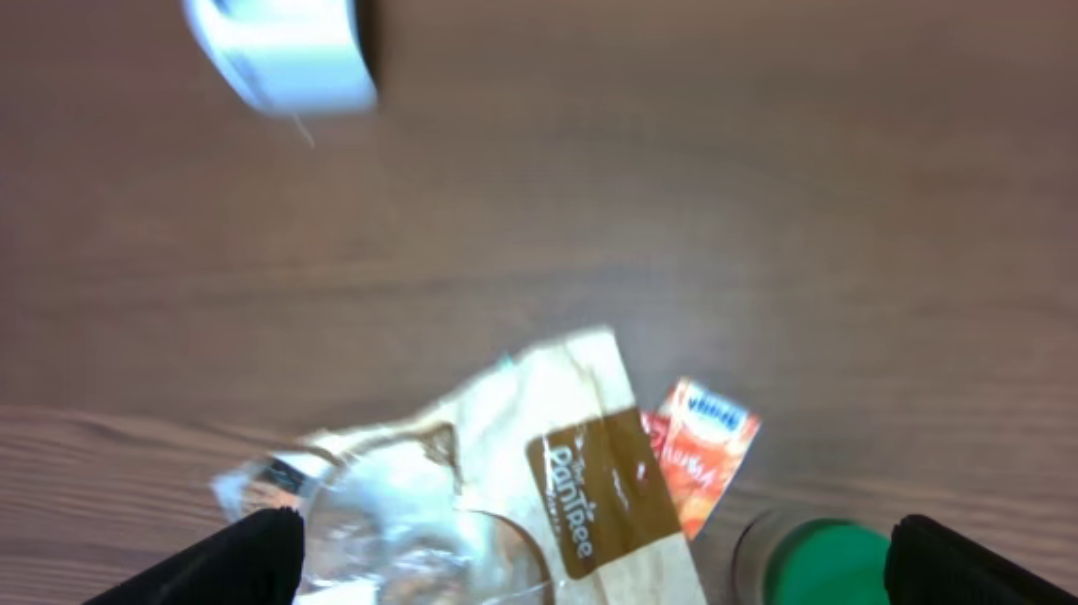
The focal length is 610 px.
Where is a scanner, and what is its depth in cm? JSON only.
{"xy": [283, 38], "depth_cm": 34.7}
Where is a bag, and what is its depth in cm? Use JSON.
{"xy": [547, 492], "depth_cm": 29.2}
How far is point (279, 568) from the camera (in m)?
0.090
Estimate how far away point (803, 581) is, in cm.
25.6
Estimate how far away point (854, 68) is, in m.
0.405
